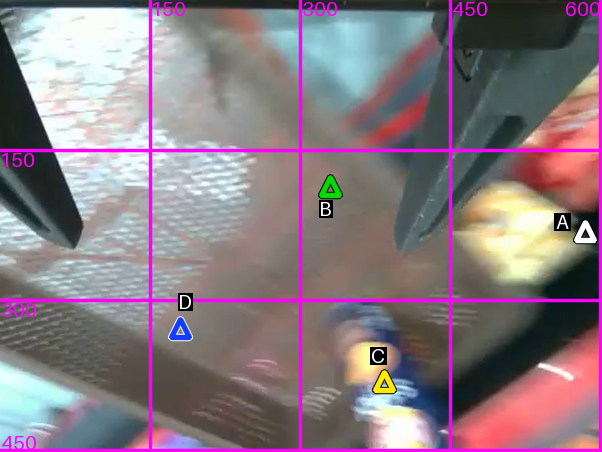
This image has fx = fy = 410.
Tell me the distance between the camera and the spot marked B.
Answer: around 433 millimeters
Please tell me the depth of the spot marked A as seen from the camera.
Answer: around 727 millimeters
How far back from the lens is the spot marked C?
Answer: around 437 millimeters
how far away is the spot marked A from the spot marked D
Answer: around 674 millimeters
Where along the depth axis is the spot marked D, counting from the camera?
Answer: around 477 millimeters
